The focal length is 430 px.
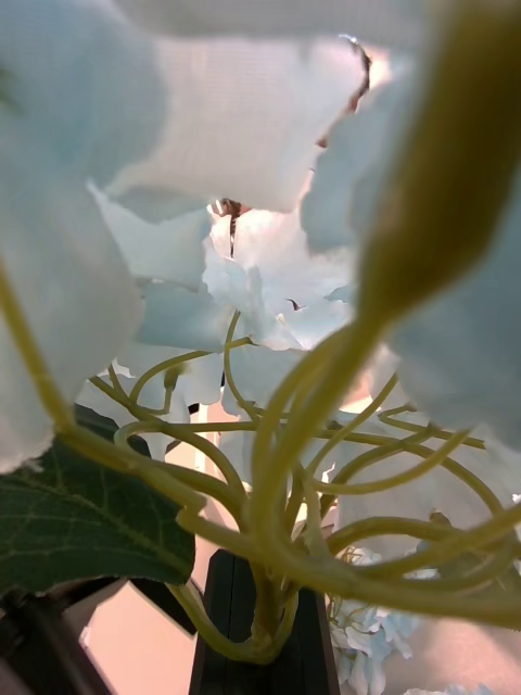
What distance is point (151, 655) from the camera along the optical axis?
0.481 m

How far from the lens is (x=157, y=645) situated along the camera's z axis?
0.488m

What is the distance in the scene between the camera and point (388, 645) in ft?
1.315

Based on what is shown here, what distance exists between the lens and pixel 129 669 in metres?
0.477

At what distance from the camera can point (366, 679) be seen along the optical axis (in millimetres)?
383

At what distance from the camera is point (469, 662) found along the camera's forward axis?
1.201 feet

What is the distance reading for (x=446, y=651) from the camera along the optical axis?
38.0cm

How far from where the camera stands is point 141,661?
47.9 centimetres

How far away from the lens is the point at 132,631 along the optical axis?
1.700 feet
